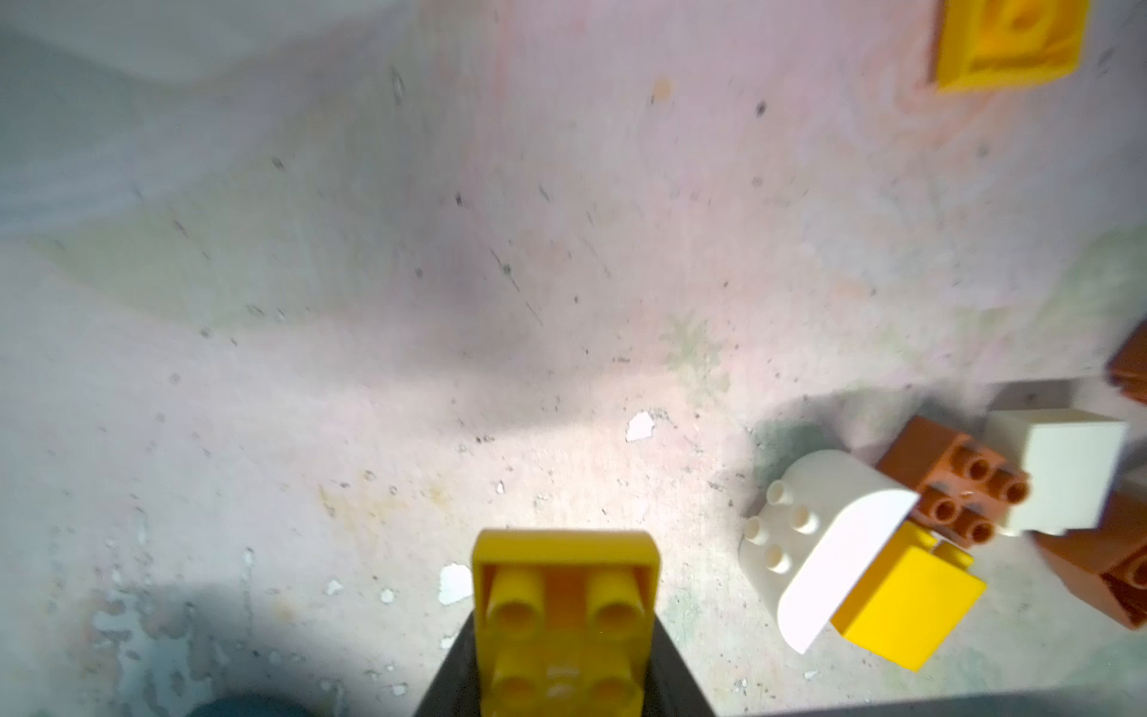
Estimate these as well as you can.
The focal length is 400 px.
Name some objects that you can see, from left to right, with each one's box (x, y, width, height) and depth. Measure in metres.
1. white curved toy brick: [739, 450, 180, 204], 0.133 m
2. brown toy brick: [876, 416, 153, 133], 0.140 m

